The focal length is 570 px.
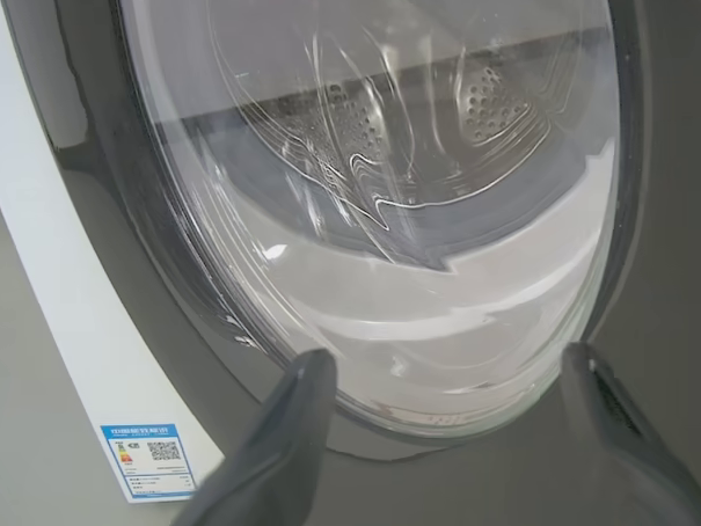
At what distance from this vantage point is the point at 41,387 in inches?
32.18

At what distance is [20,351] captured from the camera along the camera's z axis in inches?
34.93

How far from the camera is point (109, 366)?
1.699ft

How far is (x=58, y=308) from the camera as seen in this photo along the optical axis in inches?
19.30

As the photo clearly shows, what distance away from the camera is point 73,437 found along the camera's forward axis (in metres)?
0.734
